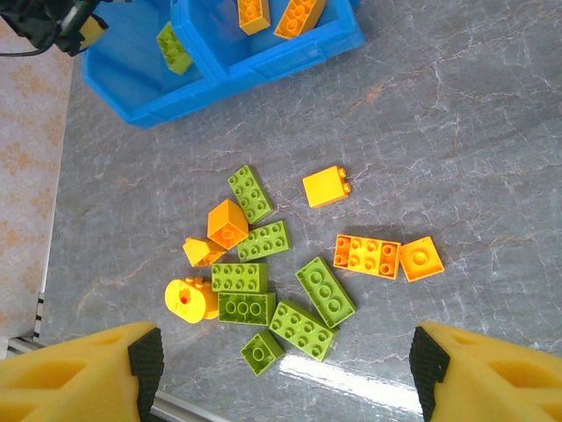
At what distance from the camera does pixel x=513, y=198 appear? 28.2 centimeters
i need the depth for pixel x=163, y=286 45.3 centimeters
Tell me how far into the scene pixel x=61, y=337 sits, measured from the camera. 54.5 centimeters
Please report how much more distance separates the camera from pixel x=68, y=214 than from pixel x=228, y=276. 18.7 centimeters
